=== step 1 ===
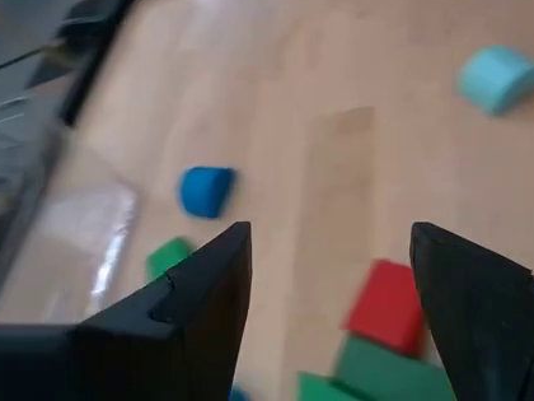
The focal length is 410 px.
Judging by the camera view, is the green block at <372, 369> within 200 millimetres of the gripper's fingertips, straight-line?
Yes.
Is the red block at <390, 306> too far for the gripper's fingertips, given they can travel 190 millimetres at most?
No.
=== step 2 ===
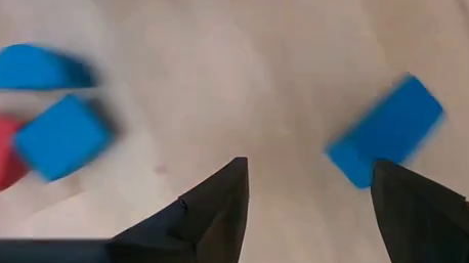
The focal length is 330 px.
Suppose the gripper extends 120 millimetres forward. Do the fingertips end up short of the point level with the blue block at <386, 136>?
No.
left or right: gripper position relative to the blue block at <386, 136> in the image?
Left.
